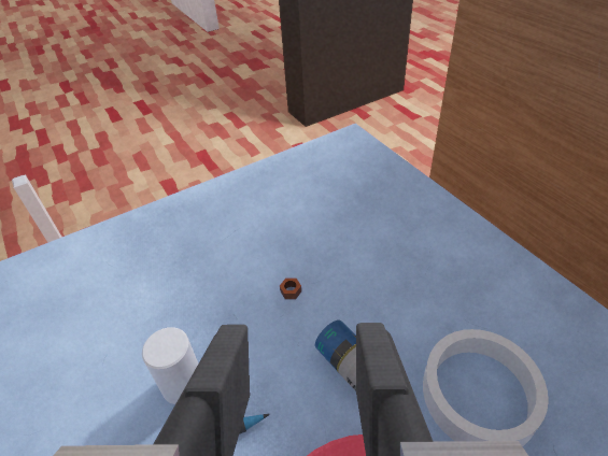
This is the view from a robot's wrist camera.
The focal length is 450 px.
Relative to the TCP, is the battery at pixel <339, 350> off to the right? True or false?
true

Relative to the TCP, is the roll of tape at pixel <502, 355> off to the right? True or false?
true

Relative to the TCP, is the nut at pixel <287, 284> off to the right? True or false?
false

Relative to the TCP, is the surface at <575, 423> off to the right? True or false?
true

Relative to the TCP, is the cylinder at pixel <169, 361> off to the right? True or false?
false

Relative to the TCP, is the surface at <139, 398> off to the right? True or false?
false

